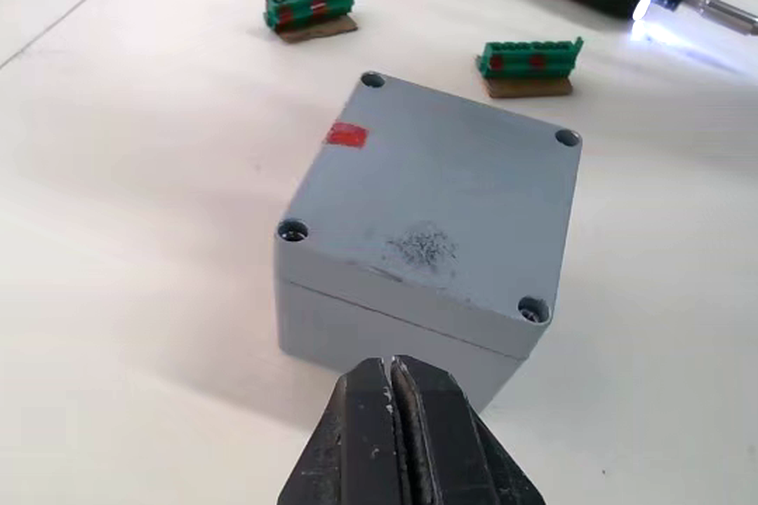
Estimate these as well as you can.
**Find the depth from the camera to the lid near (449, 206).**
0.145 m

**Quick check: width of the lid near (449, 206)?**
0.069 m

